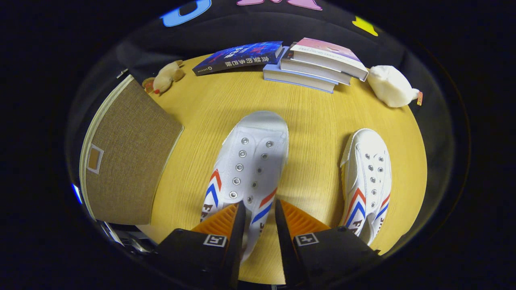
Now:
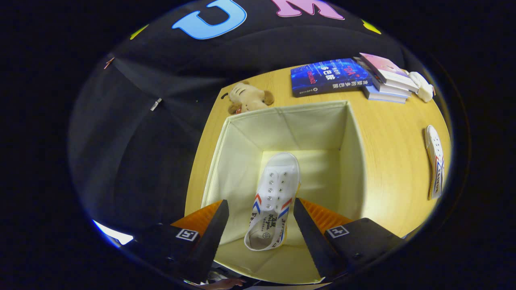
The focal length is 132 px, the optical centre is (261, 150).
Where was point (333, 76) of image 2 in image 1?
[232, 55]
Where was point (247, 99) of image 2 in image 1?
[159, 75]
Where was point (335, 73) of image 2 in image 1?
[239, 52]
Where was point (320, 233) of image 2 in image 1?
on the gripper
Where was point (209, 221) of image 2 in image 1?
on the gripper
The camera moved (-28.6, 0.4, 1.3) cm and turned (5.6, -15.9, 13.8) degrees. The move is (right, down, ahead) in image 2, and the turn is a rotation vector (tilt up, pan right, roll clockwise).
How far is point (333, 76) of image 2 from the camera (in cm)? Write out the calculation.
Same point in image 1: (232, 55)
Lens distortion: too large to triangulate
Depth ~ 30.1 cm
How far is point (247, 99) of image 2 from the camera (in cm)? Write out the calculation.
Same point in image 1: (159, 75)
Lens distortion: too large to triangulate
Depth ~ 40.8 cm
